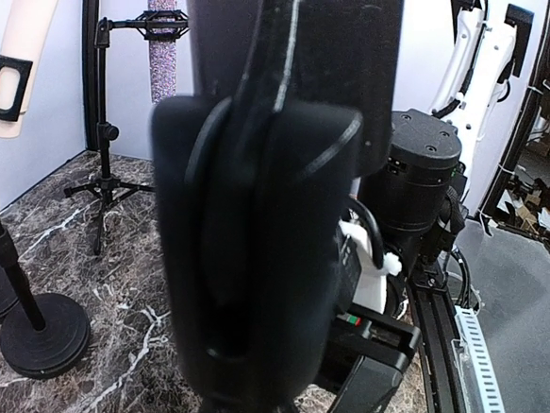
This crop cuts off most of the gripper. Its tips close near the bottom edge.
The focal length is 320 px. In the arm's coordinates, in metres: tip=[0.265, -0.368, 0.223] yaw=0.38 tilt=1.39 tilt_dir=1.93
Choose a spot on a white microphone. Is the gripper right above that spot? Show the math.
White microphone: at (31, 16)
Going straight down, the gripper lands at: (247, 400)
Offset right in the picture ≈ -0.151 m
Offset up in the picture ≈ 0.154 m
Picture right, in the arm's axes = (cos(yaw), sin(yaw)) = (cos(0.38), sin(0.38)) = (0.929, 0.371)
Picture up, in the arm's axes = (-sin(yaw), cos(yaw)) = (-0.371, 0.929)
Move = offset right × picture right + offset up × picture up = -0.151 × (0.929, 0.371) + 0.154 × (-0.371, 0.929) = (-0.197, 0.087) m
Target = tip + move = (0.265, -0.368) + (-0.197, 0.087) = (0.068, -0.281) m
Length of the move = √((-0.197)² + 0.087²) = 0.215 m
Lined up (within 0.02 m)? 0.215 ≥ 0.02, so no
